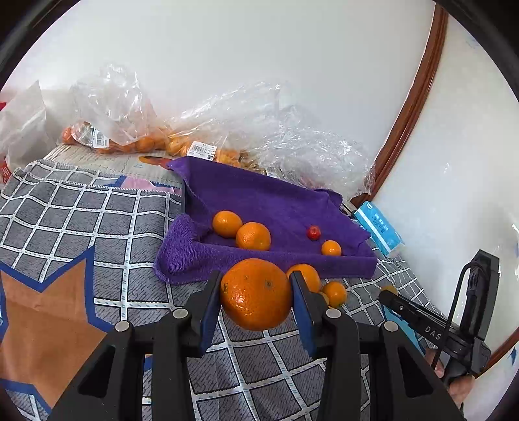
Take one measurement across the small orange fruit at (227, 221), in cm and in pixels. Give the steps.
True size ≈ 3.1 cm
Endpoints: (219, 235), (233, 212)
Apparent size = √((233 - 219)² + (235 - 212)²) = 27 px
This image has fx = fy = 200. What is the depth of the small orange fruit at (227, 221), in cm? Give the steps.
Distance from the camera = focal length × true size / apparent size = 200 × 3.1 / 27 = 23.0 cm
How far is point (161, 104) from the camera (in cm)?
35.8
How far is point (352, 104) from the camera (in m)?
0.49
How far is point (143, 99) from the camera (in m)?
0.20
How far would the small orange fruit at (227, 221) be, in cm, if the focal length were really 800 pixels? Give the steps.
Distance from the camera = focal length × true size / apparent size = 800 × 3.1 / 27 = 91.9 cm
